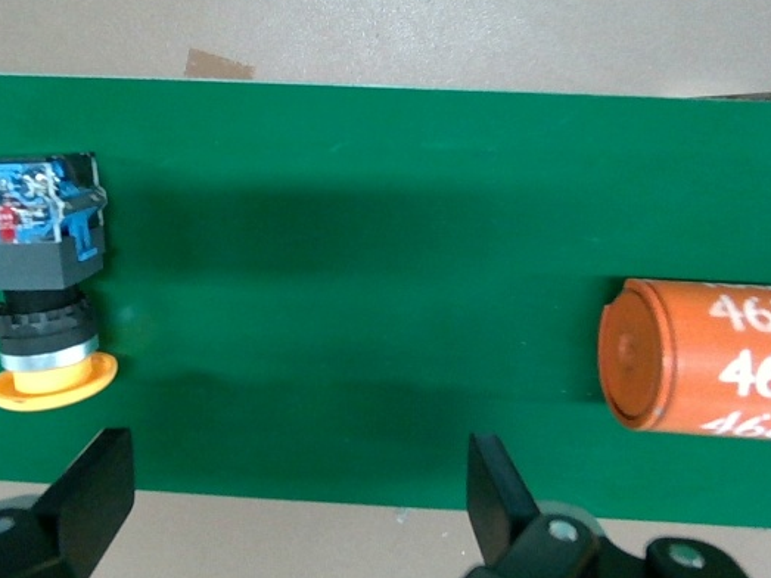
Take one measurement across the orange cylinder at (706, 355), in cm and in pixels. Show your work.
True span ~ 4.3 cm
Opposite edges: (702, 433), (710, 283)
Span in the image = sqrt((710 - 702)**2 + (433 - 283)**2) = 150 px
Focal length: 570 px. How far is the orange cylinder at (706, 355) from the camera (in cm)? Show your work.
Depth = focal length * true span / span in the image = 570 * 4.3 / 150 = 16.3 cm
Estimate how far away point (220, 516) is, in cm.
29.4
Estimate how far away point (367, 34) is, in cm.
23.9
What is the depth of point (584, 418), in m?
0.194
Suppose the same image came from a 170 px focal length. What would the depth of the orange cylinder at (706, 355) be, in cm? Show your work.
Depth = focal length * true span / span in the image = 170 * 4.3 / 150 = 4.9 cm
